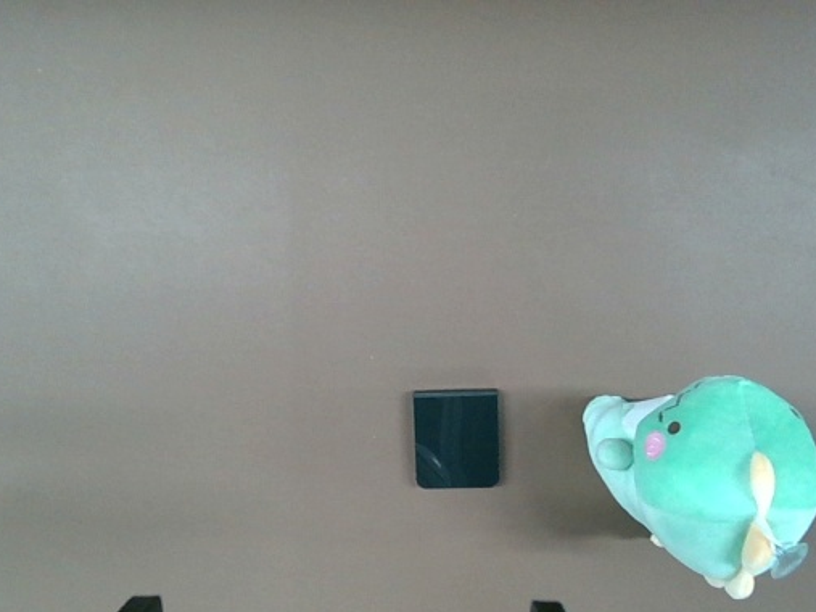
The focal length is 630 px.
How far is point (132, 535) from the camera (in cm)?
58.4
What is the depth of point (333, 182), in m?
0.513
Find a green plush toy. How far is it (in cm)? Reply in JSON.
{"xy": [713, 463], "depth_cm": 35.2}
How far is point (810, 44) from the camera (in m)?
0.464
